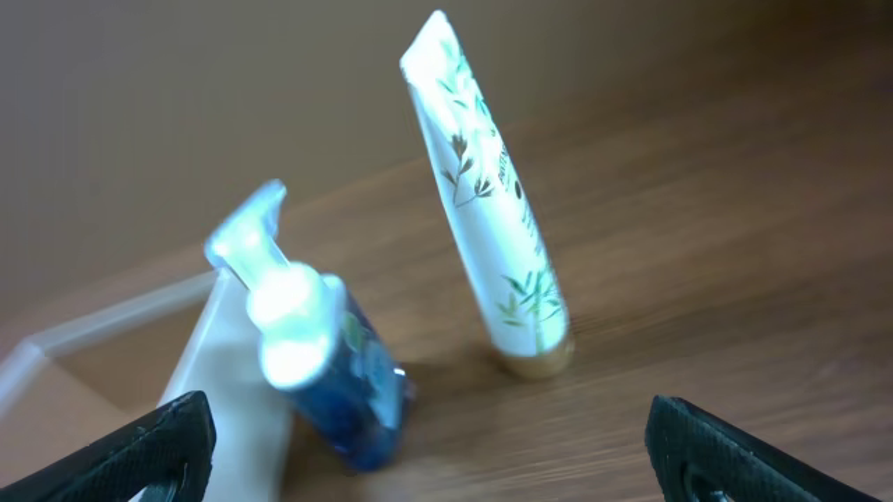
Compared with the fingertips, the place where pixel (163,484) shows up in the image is lower.
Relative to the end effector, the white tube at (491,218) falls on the right.
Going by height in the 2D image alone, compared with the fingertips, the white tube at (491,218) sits higher.
